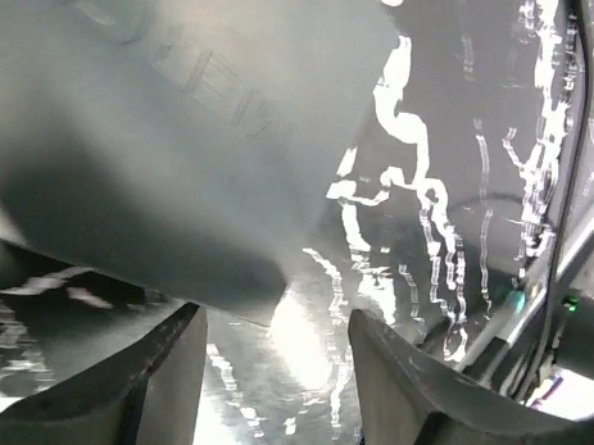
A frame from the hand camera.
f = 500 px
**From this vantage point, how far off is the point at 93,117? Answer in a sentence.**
I'd estimate 97mm.

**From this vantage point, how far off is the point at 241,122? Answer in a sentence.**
I'd estimate 120mm.

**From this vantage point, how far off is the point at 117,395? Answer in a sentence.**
I'd estimate 75mm.

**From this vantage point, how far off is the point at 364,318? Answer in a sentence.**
I'd estimate 131mm.

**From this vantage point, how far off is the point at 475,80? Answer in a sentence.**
I'd estimate 243mm.

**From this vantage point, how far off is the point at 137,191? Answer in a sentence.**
I'd estimate 110mm.

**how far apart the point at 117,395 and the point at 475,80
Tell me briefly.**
Around 223mm, point to point.

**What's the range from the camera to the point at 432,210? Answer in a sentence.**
Its depth is about 247mm.

